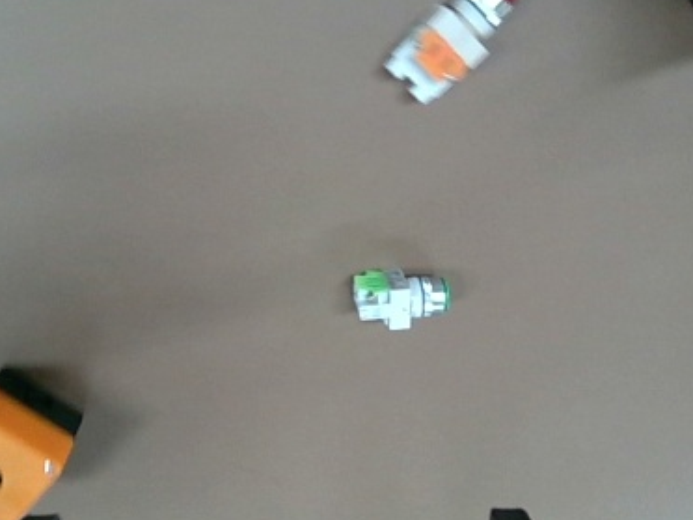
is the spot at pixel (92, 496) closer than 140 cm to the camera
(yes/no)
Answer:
Yes.
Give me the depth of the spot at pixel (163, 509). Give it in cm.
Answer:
57.8 cm or so.
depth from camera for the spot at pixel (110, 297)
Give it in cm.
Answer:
Approximately 50.1 cm.
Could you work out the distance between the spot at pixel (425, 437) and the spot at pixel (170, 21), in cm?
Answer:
I get 36.0 cm.
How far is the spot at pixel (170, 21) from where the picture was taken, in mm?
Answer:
I'd say 433 mm.
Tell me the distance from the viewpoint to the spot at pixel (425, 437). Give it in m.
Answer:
Maybe 0.574 m.
